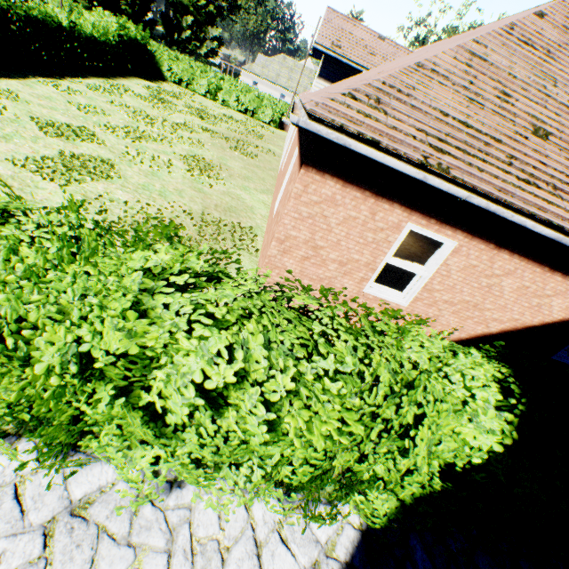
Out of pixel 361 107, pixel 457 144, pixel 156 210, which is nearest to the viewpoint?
pixel 361 107

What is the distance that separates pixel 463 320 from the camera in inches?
243

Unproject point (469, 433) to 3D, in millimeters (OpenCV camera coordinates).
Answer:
(1400, 1125, 2148)

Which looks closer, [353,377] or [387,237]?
[353,377]

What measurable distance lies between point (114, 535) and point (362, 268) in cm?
496

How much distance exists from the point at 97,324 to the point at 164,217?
5.92 m

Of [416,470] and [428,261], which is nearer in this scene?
[416,470]

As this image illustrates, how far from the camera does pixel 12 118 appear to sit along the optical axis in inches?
330

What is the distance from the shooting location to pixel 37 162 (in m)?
6.93

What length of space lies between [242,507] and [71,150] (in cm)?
986

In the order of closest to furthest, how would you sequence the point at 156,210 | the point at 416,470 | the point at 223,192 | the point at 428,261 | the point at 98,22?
the point at 416,470 < the point at 156,210 < the point at 223,192 < the point at 428,261 < the point at 98,22

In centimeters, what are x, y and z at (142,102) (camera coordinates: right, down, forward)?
(-811, -1039, 1627)

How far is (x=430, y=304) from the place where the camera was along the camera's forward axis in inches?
234

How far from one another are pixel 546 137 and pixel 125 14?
7195 centimetres

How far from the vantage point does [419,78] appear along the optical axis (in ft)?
15.2

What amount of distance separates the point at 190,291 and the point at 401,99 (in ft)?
14.5

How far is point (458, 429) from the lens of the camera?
7.29 ft

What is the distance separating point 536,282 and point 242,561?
21.7 ft

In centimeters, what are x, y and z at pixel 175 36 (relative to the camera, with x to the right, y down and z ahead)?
(-2350, -5361, 6138)

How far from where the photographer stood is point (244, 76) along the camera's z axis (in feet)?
157

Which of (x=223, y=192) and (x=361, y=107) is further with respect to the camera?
(x=223, y=192)

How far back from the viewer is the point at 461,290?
573 centimetres

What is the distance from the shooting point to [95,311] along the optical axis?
1.61m
